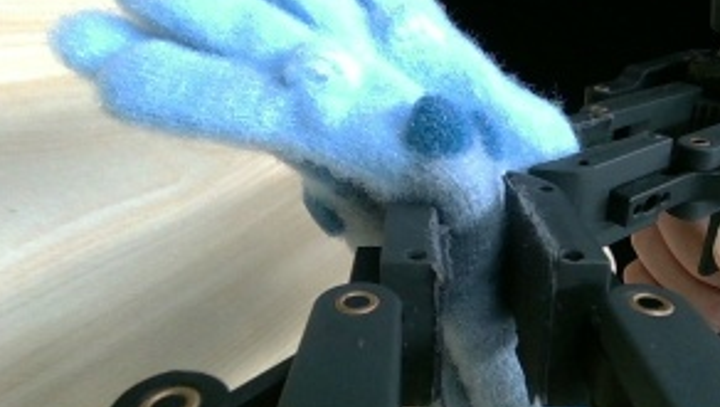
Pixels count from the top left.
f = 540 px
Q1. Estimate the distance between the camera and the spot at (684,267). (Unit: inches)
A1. ~7.0 inches.

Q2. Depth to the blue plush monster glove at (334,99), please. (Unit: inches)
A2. ~3.4 inches.

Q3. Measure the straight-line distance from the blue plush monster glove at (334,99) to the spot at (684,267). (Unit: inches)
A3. ~6.1 inches.

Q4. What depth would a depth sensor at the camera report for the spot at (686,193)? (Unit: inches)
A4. ~5.1 inches.

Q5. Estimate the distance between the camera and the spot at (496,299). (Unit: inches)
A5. ~3.3 inches.

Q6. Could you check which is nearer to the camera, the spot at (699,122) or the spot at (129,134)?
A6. The spot at (699,122).

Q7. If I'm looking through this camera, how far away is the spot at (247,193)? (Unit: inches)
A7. ~10.2 inches.

